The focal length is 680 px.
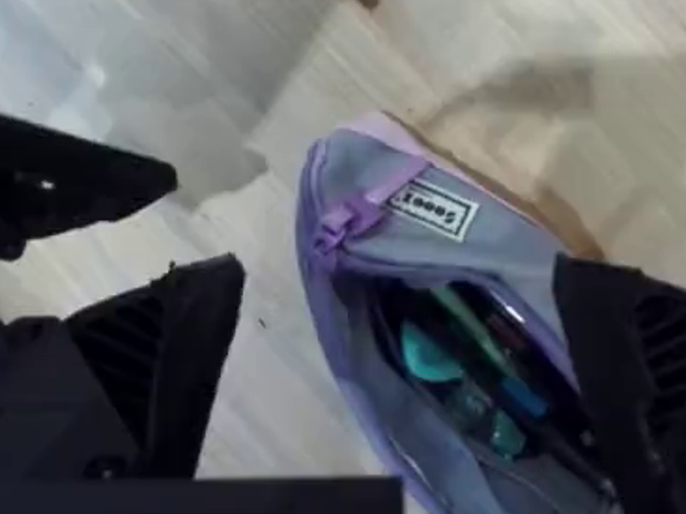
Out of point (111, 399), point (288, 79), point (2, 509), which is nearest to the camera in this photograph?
point (2, 509)

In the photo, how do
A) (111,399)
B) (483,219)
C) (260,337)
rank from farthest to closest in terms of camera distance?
(260,337) → (483,219) → (111,399)

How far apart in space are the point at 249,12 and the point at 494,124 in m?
0.137

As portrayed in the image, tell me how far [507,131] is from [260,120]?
127 mm

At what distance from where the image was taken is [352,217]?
0.880ft

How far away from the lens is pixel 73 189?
26.1cm

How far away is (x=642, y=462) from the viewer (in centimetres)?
11.6

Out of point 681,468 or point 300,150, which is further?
point 300,150

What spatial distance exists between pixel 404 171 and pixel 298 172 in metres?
0.079

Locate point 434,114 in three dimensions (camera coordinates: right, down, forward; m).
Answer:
(0.045, -0.070, 0.331)

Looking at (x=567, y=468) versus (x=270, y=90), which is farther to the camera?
(x=270, y=90)

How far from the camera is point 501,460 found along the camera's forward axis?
317 millimetres

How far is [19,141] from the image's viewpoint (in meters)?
0.248

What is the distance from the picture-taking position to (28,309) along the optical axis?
425 mm

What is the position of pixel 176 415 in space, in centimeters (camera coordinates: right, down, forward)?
(-3.2, 3.1, 13.9)

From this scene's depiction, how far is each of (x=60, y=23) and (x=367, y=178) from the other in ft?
0.679

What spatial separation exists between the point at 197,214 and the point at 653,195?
0.771ft

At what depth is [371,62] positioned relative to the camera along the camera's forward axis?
33.5cm

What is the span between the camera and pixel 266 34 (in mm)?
347

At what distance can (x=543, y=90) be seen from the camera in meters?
0.315

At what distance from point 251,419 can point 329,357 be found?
0.142 m

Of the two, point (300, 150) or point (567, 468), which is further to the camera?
point (300, 150)

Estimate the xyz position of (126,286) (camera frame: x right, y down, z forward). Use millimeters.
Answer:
(-123, 17, 403)
